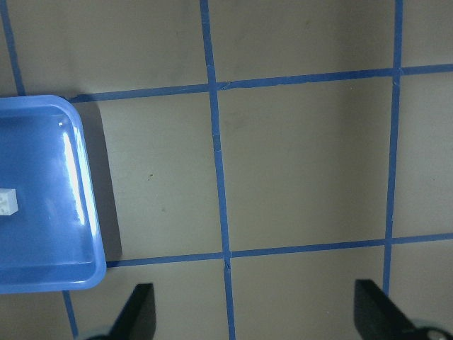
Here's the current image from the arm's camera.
| the tray near (42, 212) offset from the jaw tips along pointing direction (cm) | 29.7 |
| the tray near (42, 212) left/right of gripper | left |
